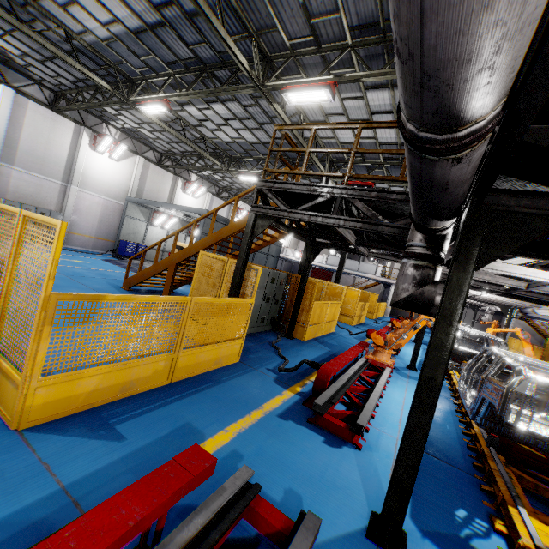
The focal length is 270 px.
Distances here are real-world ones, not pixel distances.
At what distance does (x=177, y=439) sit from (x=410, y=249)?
3820mm

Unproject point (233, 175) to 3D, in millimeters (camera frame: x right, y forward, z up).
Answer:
(-2990, 20141, 7270)

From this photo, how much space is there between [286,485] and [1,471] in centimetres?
270

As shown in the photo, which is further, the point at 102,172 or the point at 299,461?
the point at 102,172

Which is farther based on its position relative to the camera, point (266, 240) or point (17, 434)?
point (266, 240)

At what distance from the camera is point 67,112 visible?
17.2 metres

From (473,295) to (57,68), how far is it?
2397cm

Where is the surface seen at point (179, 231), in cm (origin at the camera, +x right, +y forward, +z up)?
(-335, 969, 153)

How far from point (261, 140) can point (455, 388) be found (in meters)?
14.9

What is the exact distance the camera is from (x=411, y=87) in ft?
3.97

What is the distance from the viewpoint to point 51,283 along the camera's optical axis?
286 centimetres

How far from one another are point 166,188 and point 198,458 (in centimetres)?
2549

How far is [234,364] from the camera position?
6.16 m

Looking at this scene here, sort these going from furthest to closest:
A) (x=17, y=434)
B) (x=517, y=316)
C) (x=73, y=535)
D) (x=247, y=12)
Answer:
(x=517, y=316), (x=247, y=12), (x=17, y=434), (x=73, y=535)

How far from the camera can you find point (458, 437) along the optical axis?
539 cm

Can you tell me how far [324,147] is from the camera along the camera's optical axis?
14570 mm

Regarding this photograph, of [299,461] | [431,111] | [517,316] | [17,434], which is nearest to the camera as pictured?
[431,111]

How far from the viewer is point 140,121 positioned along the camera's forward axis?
696 inches

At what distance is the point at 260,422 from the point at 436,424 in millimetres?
4038

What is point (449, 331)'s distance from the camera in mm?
2611

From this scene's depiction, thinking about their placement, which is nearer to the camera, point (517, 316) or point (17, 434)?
point (17, 434)

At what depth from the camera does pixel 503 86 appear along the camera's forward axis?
1.15 meters

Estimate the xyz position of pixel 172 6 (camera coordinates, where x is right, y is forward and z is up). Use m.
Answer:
(-3.08, 8.31, 8.12)
